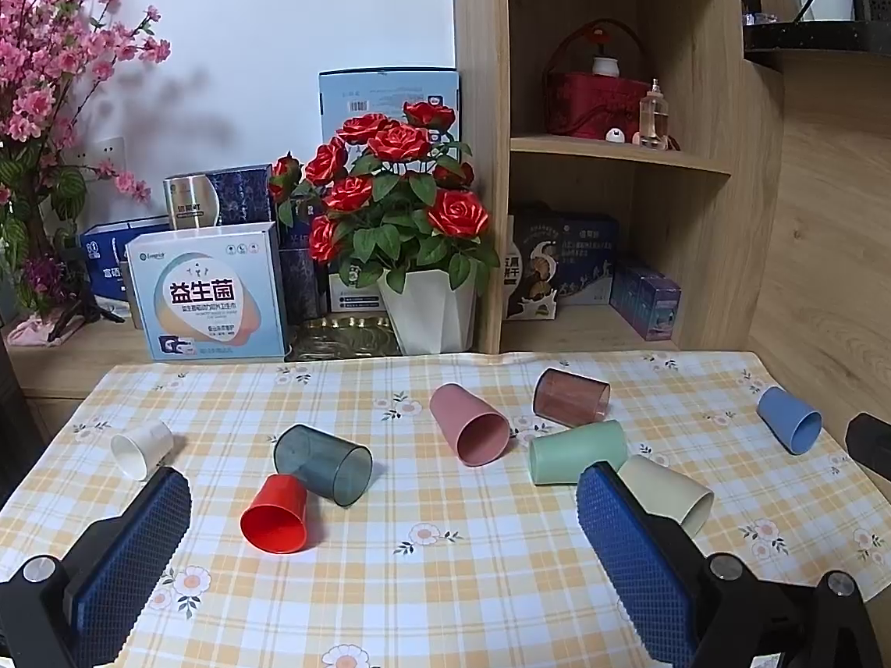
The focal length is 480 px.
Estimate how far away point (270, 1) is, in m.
0.834
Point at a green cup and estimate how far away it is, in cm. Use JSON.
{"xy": [559, 457], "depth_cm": 48.8}
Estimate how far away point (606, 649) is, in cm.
31.4
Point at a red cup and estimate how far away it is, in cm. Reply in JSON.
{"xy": [273, 524], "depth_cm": 45.8}
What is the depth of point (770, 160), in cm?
59.9
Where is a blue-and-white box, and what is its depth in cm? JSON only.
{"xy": [208, 288], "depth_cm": 80.8}
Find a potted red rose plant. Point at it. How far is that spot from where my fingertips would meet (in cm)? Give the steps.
Where the fingertips would meet: pixel (379, 455), depth ≈ 13.1 cm
Potted red rose plant: pixel (403, 225), depth ≈ 62.6 cm
Forward = object depth - fingertip depth = 62.6 - 13.1 = 49.5 cm
Right of the fingertips ≈ 3.1 cm
Down from the fingertips ≈ -17.3 cm
Straight-line distance = sqrt(forward^2 + right^2 + down^2) = sqrt(49.5^2 + 3.1^2 + (-17.3)^2) = 52.5 cm
